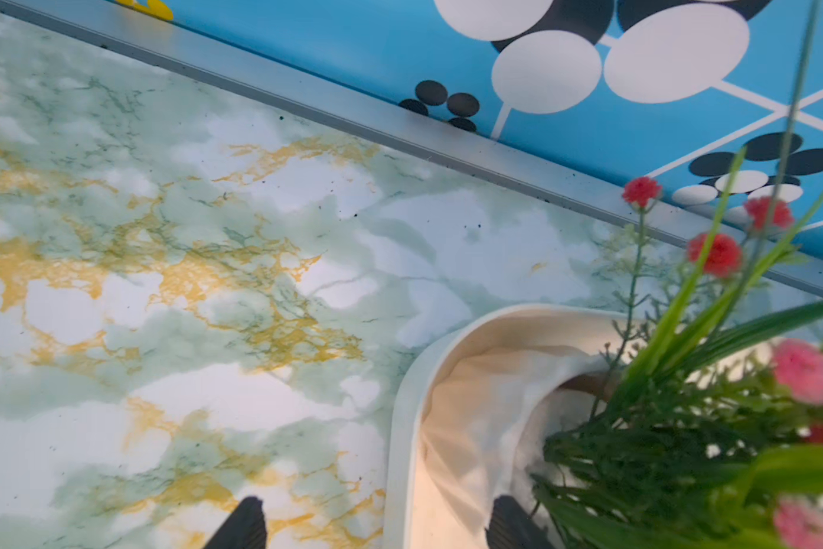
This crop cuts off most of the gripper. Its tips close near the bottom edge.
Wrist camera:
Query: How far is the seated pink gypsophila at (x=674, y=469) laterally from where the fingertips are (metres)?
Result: right: 0.081 metres
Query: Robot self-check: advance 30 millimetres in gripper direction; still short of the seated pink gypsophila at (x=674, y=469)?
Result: no
